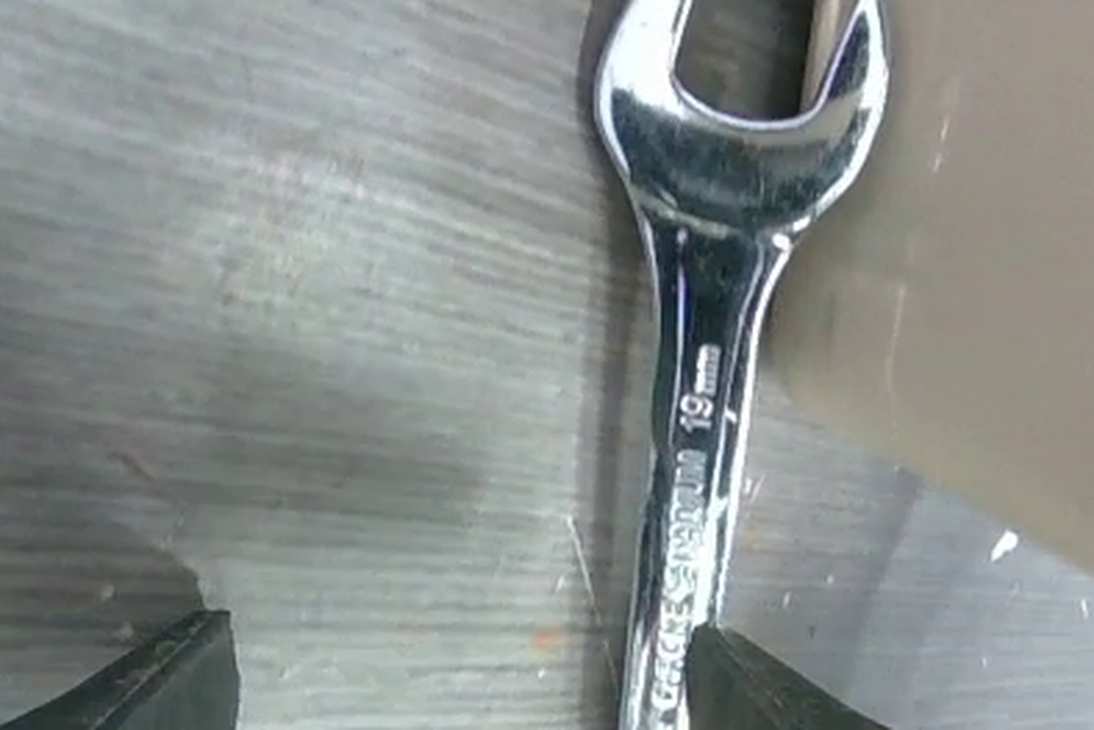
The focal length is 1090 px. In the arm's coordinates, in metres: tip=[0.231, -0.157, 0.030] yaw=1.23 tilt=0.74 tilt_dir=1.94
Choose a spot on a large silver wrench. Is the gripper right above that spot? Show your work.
Large silver wrench: pixel (728, 192)
Spot straight below the gripper: (383, 583)
Gap right in the image: about 0.049 m
Gap up in the image: about 0.056 m
Image right, in the arm's axes = (cos(yaw), sin(yaw)) = (cos(1.23), sin(1.23)) = (0.334, 0.942)
Image up, in the arm's axes = (-sin(yaw), cos(yaw)) = (-0.942, 0.334)
Move = gap right * image right + gap up * image up = 0.049 * (0.334, 0.942) + 0.056 * (-0.942, 0.334) = (-0.036, 0.065) m
Goal = tip + move = (0.231, -0.157) + (-0.036, 0.065) = (0.195, -0.092) m
Distance to move = sqrt((-0.036)^2 + 0.065^2) = 0.074 m
Lined up (within 0.02 m)? 0.074 >= 0.02, so no
